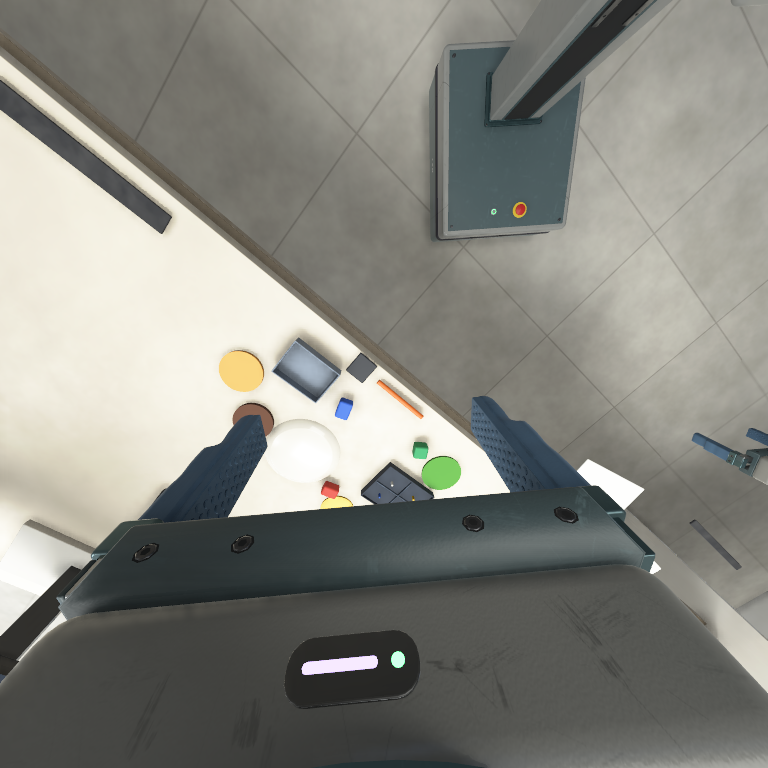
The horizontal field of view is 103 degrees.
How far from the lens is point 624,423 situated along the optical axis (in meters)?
1.676

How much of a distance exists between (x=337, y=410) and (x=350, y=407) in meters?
0.031

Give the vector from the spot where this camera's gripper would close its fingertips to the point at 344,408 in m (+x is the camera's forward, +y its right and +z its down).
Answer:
(0.535, -0.083, 0.036)

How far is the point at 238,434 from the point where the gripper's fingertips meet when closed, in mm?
63

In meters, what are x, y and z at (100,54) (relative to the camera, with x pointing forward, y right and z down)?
(1.040, -0.978, -1.136)

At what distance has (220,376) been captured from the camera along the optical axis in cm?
67.5

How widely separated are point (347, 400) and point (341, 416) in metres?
0.040

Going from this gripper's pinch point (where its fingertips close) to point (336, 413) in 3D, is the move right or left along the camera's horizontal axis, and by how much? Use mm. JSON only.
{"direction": "left", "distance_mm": 102}

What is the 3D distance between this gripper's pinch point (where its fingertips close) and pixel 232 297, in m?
0.590

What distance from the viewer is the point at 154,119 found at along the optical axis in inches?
43.69

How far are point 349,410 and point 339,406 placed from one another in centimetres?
2.5

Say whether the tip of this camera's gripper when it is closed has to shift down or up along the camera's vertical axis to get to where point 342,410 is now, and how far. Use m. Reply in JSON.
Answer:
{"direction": "down", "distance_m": 0.041}

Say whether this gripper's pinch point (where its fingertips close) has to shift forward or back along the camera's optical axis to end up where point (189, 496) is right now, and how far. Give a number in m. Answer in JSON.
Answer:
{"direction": "back", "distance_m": 0.062}

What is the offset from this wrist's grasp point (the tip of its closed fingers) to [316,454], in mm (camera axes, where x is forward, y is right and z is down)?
(590, -160, 155)

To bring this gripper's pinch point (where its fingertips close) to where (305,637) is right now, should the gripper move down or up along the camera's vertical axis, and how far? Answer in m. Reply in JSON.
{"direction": "down", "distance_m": 0.019}

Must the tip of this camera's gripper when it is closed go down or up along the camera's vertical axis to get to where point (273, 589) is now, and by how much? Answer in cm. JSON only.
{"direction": "down", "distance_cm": 1.8}

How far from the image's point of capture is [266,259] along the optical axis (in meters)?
0.657

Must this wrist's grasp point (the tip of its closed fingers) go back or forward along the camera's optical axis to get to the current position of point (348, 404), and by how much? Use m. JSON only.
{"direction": "forward", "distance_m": 0.532}

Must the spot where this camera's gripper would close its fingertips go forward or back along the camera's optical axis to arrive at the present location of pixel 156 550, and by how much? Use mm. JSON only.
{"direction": "back", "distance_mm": 97}

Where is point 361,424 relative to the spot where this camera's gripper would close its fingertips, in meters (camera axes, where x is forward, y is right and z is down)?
(0.583, -0.047, 0.080)
